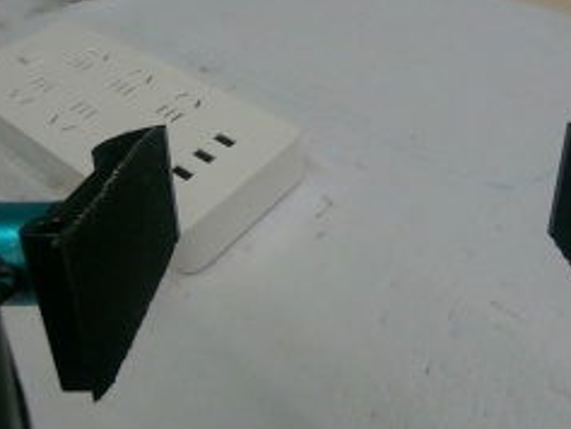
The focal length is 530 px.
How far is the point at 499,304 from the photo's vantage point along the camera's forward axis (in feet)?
0.715

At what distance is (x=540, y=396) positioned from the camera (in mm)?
191

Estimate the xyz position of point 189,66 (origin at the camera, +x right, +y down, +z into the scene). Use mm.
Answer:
(-66, -103, 363)

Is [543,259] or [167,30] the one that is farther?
[167,30]

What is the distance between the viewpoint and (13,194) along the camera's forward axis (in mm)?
292

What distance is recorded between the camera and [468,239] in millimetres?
242

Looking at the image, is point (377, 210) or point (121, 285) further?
point (377, 210)

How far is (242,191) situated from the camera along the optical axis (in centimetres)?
24.1

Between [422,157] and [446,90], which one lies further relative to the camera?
[446,90]

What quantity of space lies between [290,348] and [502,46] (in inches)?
10.27

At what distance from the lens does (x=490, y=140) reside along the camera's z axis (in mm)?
285

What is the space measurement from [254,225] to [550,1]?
309 mm

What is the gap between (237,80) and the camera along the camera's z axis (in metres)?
0.346

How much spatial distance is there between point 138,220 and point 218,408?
12.8 cm

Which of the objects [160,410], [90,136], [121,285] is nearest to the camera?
[121,285]

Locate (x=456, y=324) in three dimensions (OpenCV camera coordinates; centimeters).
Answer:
(7.1, 4.5, 21.4)

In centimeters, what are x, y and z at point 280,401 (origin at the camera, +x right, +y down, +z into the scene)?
(-0.1, 7.0, 20.2)

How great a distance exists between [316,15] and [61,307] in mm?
367

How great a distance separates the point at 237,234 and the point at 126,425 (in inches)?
3.60

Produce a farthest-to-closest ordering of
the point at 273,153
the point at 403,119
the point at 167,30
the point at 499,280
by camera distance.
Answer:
1. the point at 167,30
2. the point at 403,119
3. the point at 273,153
4. the point at 499,280

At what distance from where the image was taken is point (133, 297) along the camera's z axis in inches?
3.69

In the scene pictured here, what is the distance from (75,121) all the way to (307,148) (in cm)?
12.4

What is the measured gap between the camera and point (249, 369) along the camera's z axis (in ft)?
0.693
